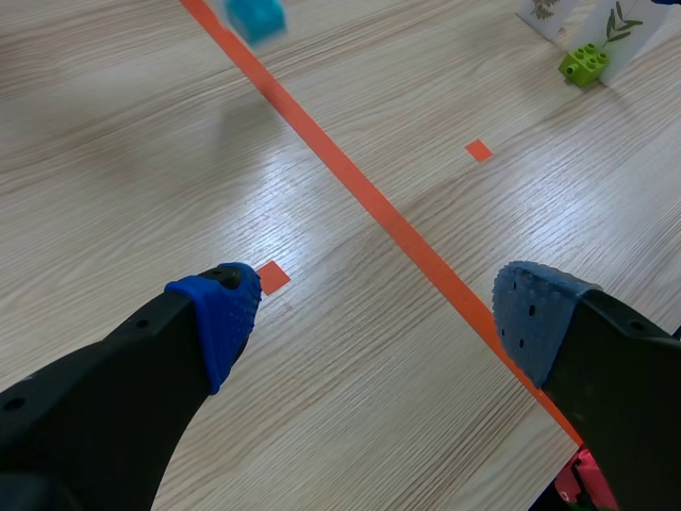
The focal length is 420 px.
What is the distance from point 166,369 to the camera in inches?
3.41

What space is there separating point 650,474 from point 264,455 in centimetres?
20.2

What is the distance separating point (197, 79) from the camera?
35.1cm

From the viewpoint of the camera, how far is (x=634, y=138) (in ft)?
1.279

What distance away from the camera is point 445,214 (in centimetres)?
32.5

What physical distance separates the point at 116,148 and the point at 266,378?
0.680 ft

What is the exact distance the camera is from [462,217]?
0.326m

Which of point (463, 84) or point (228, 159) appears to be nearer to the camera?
point (228, 159)

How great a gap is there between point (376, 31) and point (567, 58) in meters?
0.191

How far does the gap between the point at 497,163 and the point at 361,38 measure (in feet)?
0.585

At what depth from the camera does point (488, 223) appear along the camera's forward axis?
327 mm

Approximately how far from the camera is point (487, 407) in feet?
0.870

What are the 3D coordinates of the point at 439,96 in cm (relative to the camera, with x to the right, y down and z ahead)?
(8.7, -15.3, 37.9)

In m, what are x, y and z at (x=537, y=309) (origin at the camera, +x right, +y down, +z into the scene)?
(0.049, 0.011, 0.105)

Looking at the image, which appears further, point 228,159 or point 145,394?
point 228,159

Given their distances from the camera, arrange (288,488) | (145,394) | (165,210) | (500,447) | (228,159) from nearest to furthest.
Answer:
(145,394) → (288,488) → (500,447) → (165,210) → (228,159)

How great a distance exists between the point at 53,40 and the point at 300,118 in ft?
0.718

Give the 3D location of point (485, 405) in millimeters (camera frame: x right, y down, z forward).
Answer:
(90, 90, 266)

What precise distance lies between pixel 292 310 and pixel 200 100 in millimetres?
196

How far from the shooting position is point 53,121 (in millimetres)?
314

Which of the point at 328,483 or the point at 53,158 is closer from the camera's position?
the point at 328,483

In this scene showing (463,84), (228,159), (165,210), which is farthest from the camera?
(463,84)

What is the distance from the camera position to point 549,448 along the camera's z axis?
0.259 meters
